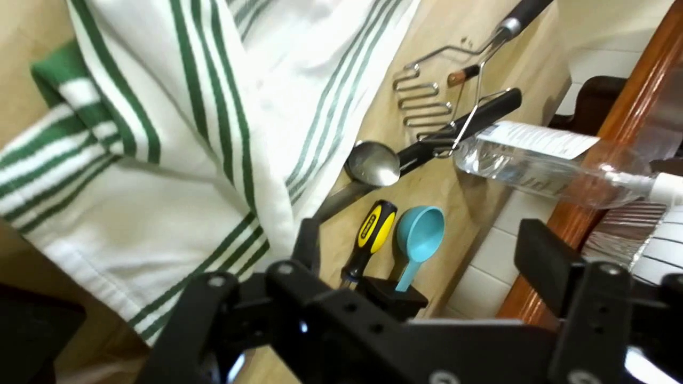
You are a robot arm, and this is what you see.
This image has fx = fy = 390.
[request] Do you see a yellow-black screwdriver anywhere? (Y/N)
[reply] Y.
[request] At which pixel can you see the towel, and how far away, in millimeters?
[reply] 186,159, 238 mm
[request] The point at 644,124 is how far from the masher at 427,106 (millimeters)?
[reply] 287
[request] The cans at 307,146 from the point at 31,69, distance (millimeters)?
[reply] Cans not visible.
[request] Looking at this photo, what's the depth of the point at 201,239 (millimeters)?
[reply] 268
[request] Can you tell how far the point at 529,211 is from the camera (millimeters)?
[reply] 661
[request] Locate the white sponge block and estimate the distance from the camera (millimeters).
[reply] White sponge block not visible.
